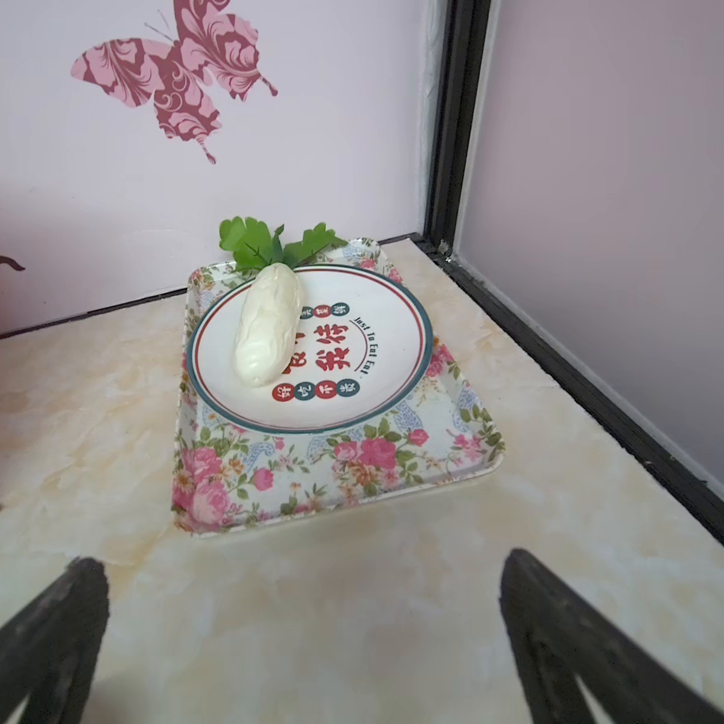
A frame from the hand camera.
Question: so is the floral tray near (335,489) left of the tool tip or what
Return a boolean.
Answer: false

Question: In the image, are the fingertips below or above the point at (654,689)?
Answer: above

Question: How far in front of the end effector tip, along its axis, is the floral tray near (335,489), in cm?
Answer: 13.8

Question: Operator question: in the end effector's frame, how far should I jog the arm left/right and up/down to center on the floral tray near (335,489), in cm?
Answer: right: 1.9 / down: 10.9

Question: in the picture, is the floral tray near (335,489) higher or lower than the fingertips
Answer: higher

